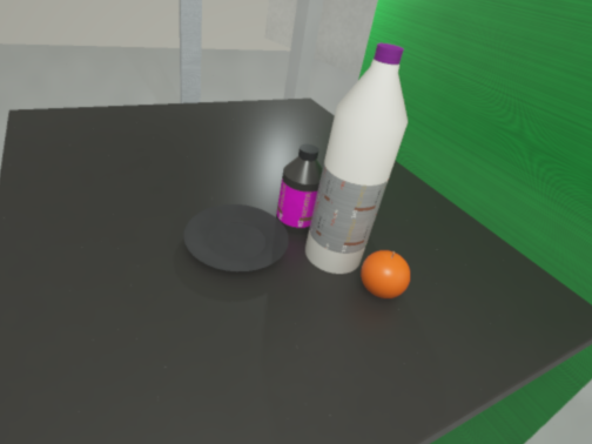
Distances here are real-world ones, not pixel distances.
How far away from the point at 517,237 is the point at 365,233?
52.5cm

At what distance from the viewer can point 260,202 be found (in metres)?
0.685

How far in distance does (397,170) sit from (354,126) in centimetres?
45.8

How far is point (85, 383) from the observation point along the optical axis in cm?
38.9

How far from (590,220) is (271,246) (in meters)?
0.620

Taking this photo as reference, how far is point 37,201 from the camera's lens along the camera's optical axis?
59.3 cm

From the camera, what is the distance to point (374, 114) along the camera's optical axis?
1.410ft

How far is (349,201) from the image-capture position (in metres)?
0.494

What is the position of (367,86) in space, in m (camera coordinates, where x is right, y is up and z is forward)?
(0.082, 0.155, 0.430)

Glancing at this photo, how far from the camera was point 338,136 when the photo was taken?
46.2 centimetres

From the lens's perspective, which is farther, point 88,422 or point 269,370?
point 269,370

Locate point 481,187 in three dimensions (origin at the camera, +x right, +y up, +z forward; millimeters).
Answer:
(447, 85, 929)

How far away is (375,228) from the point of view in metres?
0.677

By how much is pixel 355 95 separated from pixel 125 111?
2.228ft

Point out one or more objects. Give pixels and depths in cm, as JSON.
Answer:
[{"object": "plate", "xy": [236, 237], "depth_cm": 59.3}, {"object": "bottle", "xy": [300, 190], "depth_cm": 57.9}]

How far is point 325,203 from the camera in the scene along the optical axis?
1.694ft

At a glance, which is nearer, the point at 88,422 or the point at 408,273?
the point at 88,422

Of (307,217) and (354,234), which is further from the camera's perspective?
(307,217)
